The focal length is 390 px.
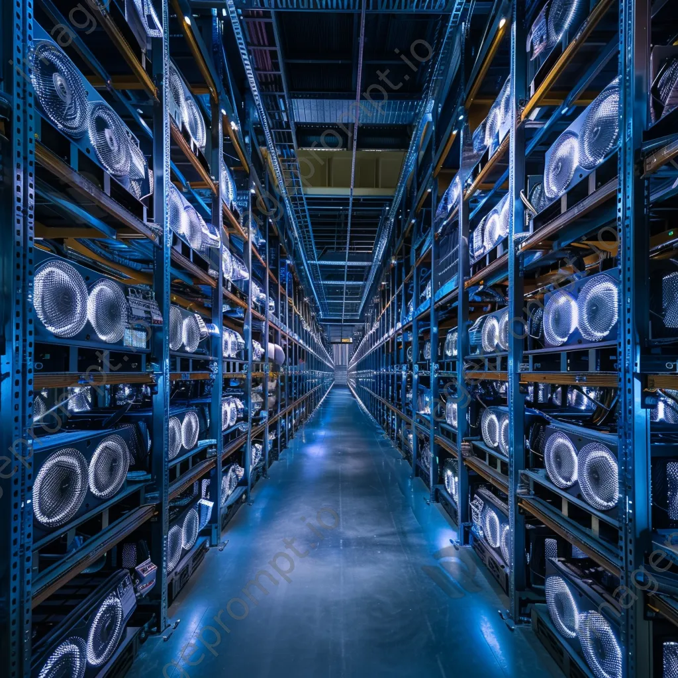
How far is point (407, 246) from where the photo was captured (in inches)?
326

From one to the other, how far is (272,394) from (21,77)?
692 cm

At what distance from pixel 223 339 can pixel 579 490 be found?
142 inches

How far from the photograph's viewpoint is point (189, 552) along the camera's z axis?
351 cm

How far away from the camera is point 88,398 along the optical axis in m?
3.18

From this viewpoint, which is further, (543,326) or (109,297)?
(543,326)

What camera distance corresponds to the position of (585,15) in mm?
2385

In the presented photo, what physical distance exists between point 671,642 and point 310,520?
12.6 ft

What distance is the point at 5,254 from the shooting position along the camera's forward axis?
59.6 inches

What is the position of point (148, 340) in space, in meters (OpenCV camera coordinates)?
(-1.36, 0.01, 2.79)

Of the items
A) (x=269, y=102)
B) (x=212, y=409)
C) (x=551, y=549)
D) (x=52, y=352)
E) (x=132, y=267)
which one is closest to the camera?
(x=52, y=352)

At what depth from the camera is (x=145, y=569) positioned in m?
2.62

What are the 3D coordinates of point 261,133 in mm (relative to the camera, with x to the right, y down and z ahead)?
(-1355, -3610, 6844)

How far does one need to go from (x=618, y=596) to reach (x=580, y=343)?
135 cm

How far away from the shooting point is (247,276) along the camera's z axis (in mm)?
5312

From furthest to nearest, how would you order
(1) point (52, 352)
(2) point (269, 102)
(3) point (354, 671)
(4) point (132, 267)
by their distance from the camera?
(2) point (269, 102) → (4) point (132, 267) → (3) point (354, 671) → (1) point (52, 352)

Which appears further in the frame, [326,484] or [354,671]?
[326,484]

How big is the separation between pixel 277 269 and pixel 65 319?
6.56 metres

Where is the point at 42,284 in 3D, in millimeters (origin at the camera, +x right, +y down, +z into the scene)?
(-1302, -240, 1713)

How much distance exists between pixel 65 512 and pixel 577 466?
2756 mm

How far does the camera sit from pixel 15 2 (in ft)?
5.05

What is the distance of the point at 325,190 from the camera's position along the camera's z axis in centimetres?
894

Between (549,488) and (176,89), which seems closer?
(549,488)
